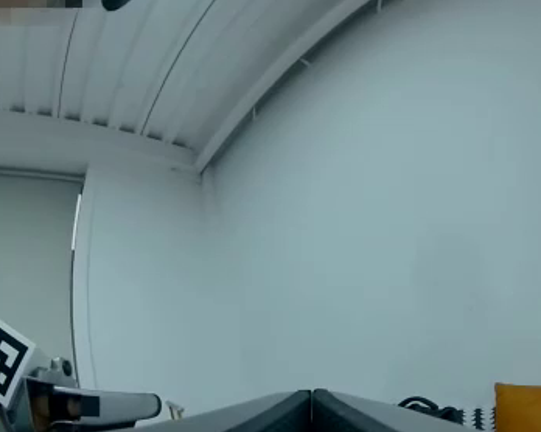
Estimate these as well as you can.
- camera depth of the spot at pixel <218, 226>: 183.0 cm
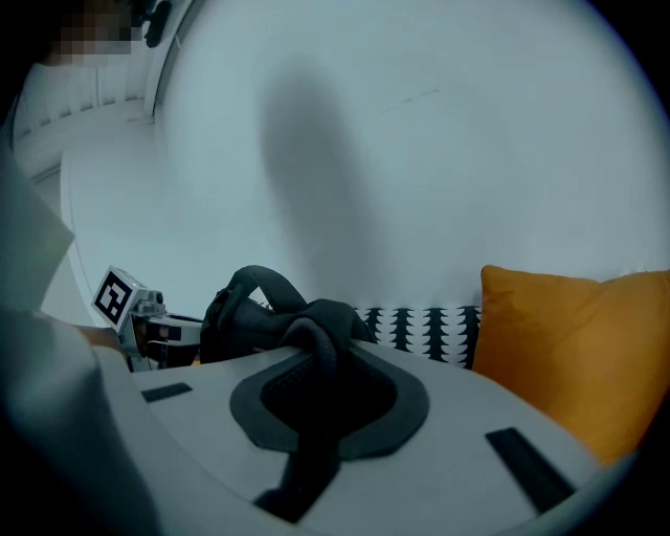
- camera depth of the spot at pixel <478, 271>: 21.0 cm
